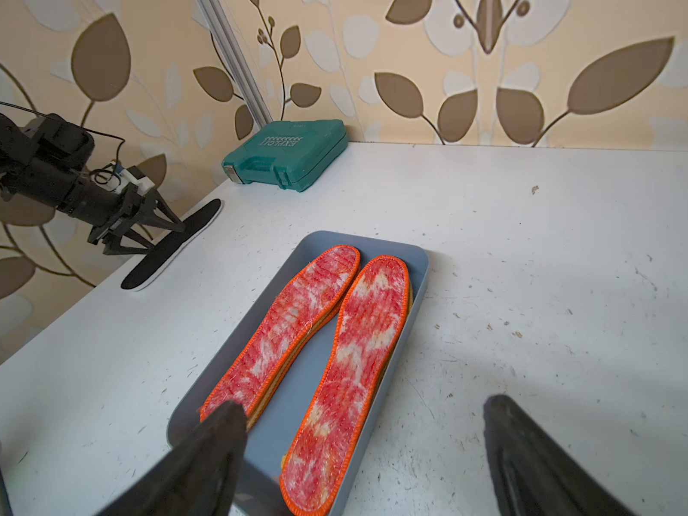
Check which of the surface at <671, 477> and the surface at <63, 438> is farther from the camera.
surface at <63, 438>
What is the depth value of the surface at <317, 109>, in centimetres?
70.6
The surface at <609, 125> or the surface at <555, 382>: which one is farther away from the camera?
surface at <609, 125>
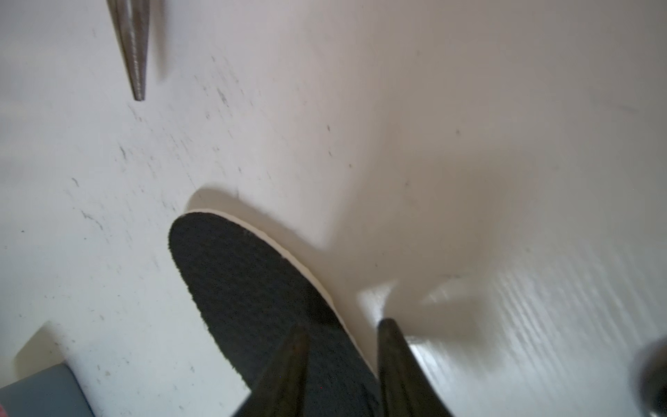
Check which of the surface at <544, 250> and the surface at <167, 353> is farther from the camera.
surface at <167, 353>
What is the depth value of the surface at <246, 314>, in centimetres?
11.5
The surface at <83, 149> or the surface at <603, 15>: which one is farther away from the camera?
surface at <83, 149>
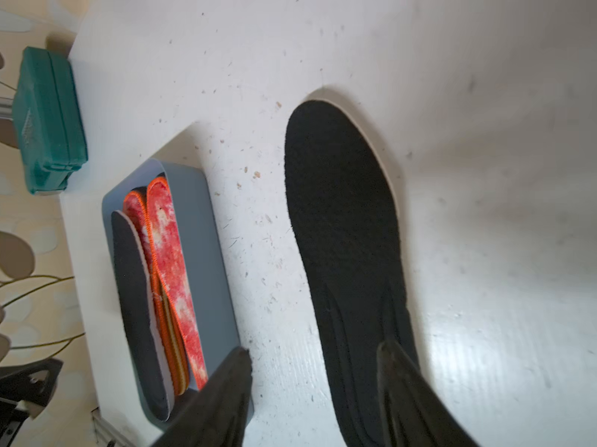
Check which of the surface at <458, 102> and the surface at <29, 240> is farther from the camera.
surface at <29, 240>
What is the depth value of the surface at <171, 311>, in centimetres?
27.2
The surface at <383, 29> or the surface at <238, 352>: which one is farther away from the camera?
surface at <383, 29>
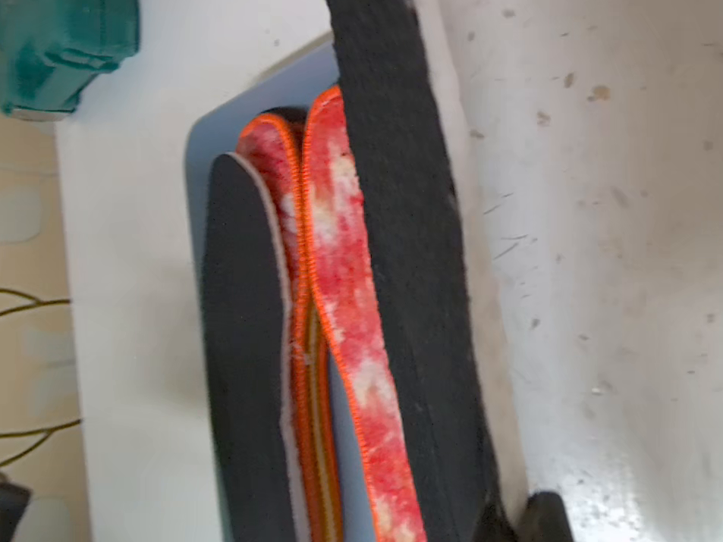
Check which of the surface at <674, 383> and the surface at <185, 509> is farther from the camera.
surface at <185, 509>
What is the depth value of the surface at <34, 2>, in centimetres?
50.9
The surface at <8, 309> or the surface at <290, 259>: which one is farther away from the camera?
surface at <8, 309>
